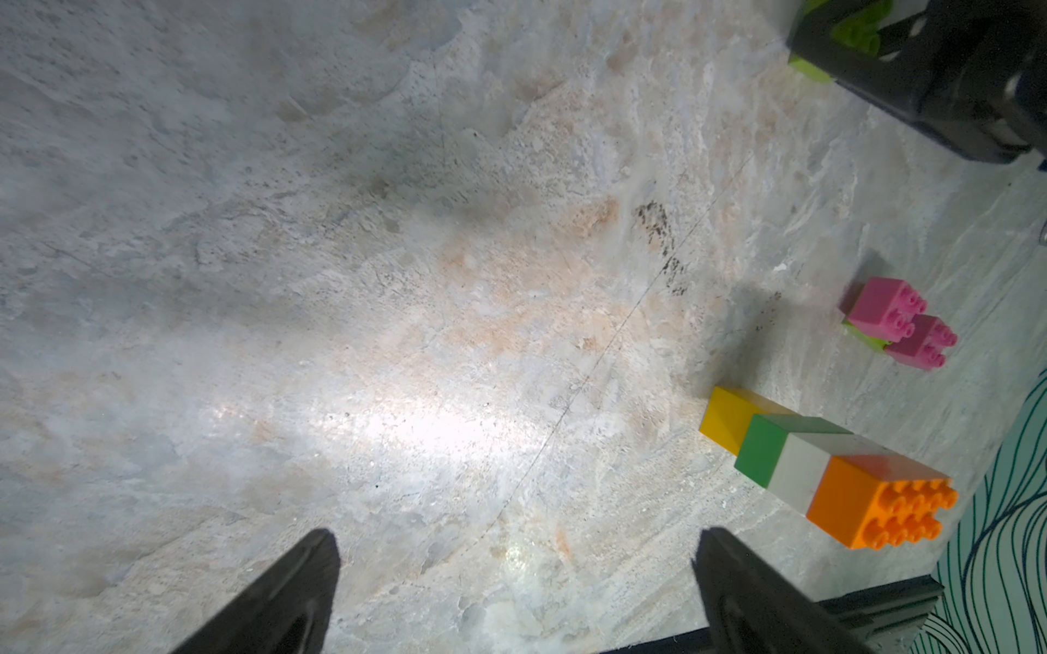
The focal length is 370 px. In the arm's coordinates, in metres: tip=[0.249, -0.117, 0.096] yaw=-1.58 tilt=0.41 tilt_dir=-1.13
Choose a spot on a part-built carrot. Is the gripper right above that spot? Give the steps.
Part-built carrot: pixel (886, 322)
Going straight down, the gripper lands at: (449, 395)
Offset right in the picture ≈ 0.289 m
Offset up in the picture ≈ 0.012 m
Picture right, in the arm's axes = (cos(yaw), sin(yaw)) = (cos(-1.58), sin(-1.58)) = (-0.009, -1.000)
Picture up, in the arm's axes = (-sin(yaw), cos(yaw)) = (1.000, -0.009)
Move = offset right * picture right + offset up * picture up = 0.289 * (-0.009, -1.000) + 0.012 * (1.000, -0.009) = (0.009, -0.289) m
Goal = tip + move = (0.249, -0.117) + (0.009, -0.289) = (0.258, -0.406) m
Distance to move = sqrt(0.009^2 + (-0.289)^2) = 0.289 m
Lined up (within 0.02 m)? 0.289 >= 0.02, so no
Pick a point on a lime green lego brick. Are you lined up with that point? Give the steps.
Lime green lego brick: pixel (849, 23)
Going straight down, the gripper lands at: (449, 395)
Offset right in the picture ≈ 0.195 m
Offset up in the picture ≈ 0.158 m
Picture right, in the arm's axes = (cos(yaw), sin(yaw)) = (cos(-1.58), sin(-1.58)) = (-0.009, -1.000)
Picture up, in the arm's axes = (-sin(yaw), cos(yaw)) = (1.000, -0.009)
Move = offset right * picture right + offset up * picture up = 0.195 * (-0.009, -1.000) + 0.158 * (1.000, -0.009) = (0.156, -0.196) m
Goal = tip + move = (0.249, -0.117) + (0.156, -0.196) = (0.405, -0.313) m
Distance to move = sqrt(0.156^2 + (-0.196)^2) = 0.251 m
Lined up (within 0.02 m)? 0.251 >= 0.02, so no
